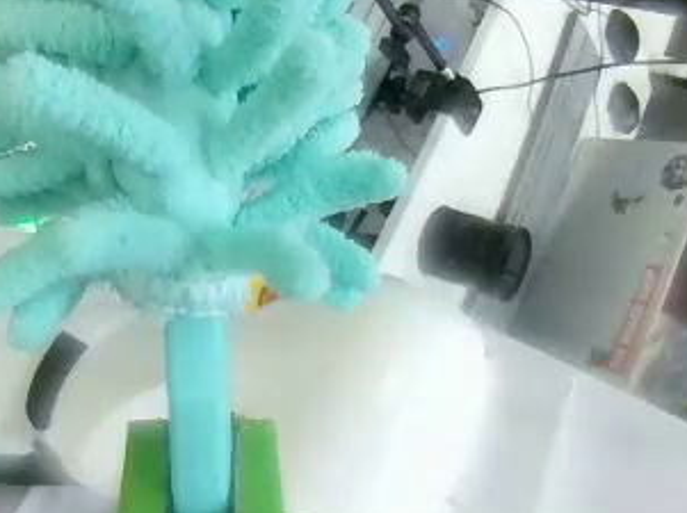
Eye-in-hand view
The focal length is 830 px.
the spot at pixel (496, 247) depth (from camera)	90 centimetres.
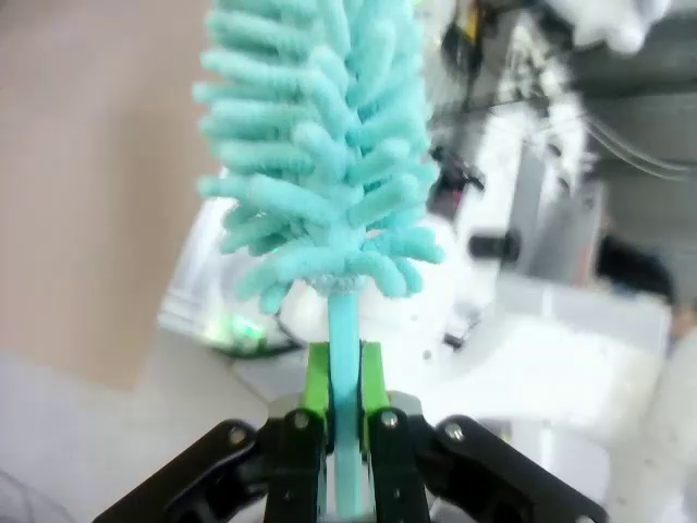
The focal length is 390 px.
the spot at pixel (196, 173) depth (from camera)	48 centimetres.
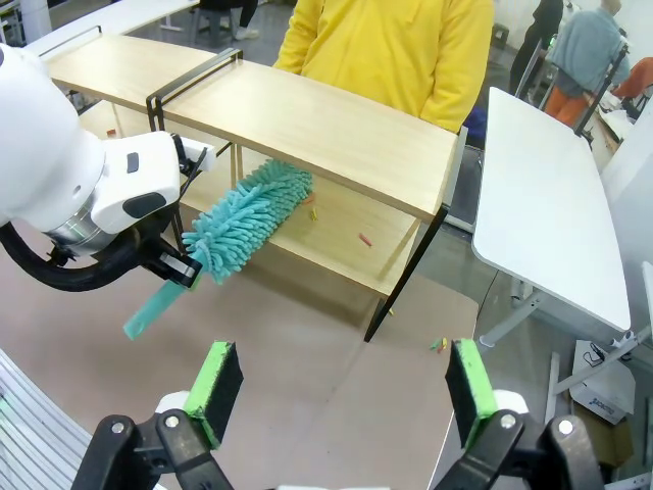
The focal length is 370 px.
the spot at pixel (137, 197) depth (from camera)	25 centimetres.
